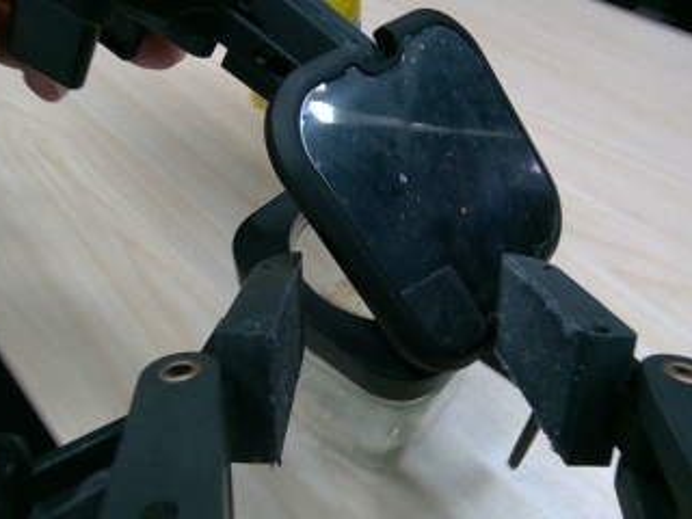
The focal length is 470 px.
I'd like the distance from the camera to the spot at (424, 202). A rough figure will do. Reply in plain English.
The depth of the spot at (424, 202) is 118 millimeters.

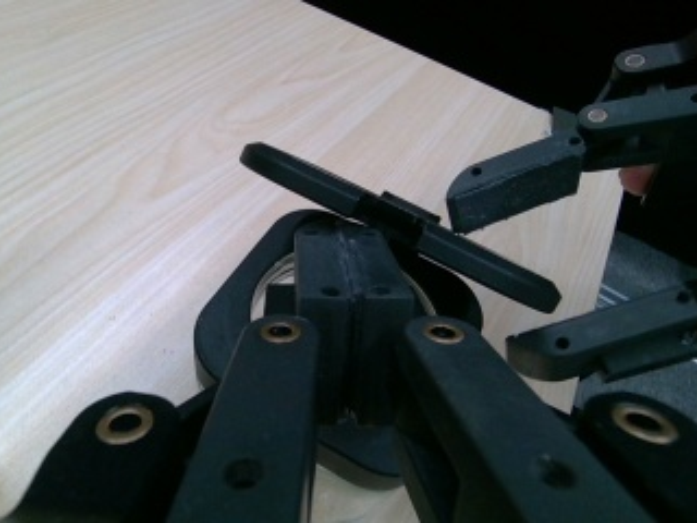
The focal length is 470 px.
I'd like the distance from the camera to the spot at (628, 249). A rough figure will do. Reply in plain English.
The depth of the spot at (628, 249) is 1395 millimeters.

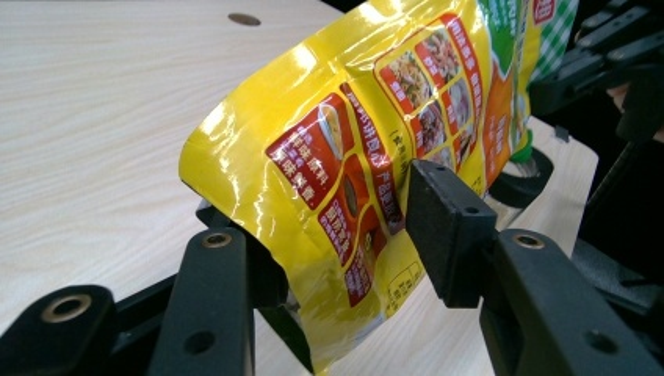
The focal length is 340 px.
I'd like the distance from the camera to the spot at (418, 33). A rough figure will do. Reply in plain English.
The depth of the spot at (418, 33) is 107 millimeters.

